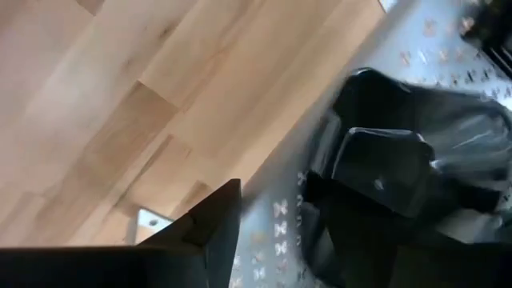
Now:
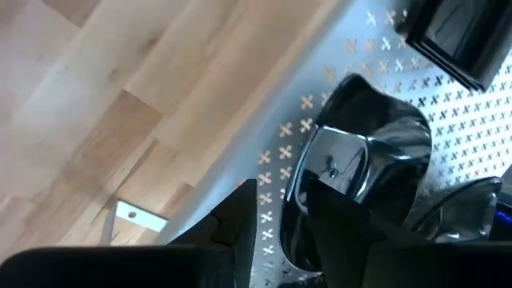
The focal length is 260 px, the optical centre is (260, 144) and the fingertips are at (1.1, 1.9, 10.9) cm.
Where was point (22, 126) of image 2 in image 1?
[33, 119]
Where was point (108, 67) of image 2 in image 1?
[121, 58]
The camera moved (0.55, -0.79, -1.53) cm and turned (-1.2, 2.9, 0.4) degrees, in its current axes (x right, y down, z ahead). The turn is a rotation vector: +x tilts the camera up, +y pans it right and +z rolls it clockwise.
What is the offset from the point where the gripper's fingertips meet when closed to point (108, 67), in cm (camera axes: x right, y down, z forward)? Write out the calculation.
In image 1: (121, 58)
Lens distortion: small
Without the rotation = (121, 58) rotated by (1.2, -2.9, -0.4) degrees = (102, 50)
Shift in y = 50 - 67 = -17 px
Pixels from centre = 50 - 144 = -94 px
Depth = (focal length · move down - pixels from centre · move ahead) / shift = (260 · (-0.79) - (-94) · (-1.53)) / (-17) = (-205.4 - 143.82) / (-17) = -349.22 / (-17) = 20.5 cm
Right of the camera ≈ -12.2 cm
Down from the camera ≈ -6.2 cm
From the fingertips = (right, down, depth) - fingertips = (-12.2, -6.2, 20.5) - (1.1, 1.9, 10.9) = (-13.3, -8.1, 9.6) cm
Between the fingers? no
